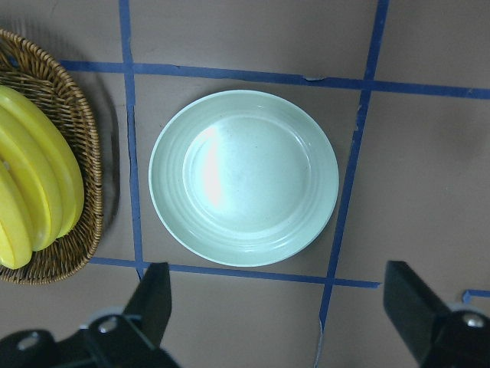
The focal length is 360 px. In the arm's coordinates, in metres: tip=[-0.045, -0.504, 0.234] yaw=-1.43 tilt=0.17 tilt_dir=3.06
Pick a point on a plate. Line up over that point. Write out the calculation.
Plate: pixel (243, 170)
Going straight down, the gripper lands at: (274, 141)
Error right in the picture: about -0.033 m
Error up in the picture: about -0.033 m
Picture right, in the arm's axes = (cos(yaw), sin(yaw)) = (cos(-1.43), sin(-1.43)) = (0.140, -0.990)
Picture up, in the arm's axes = (-sin(yaw), cos(yaw)) = (0.990, 0.140)
Move = error right * picture right + error up * picture up = -0.033 * (0.140, -0.990) + (-0.033) * (0.990, 0.140) = (-0.037, 0.028) m
New position = tip + move = (-0.045, -0.504) + (-0.037, 0.028) = (-0.082, -0.476) m
Distance to move = sqrt((-0.037)^2 + 0.028^2) = 0.046 m
Lined up before the move (within 0.02 m)? 0.046 >= 0.02, so no
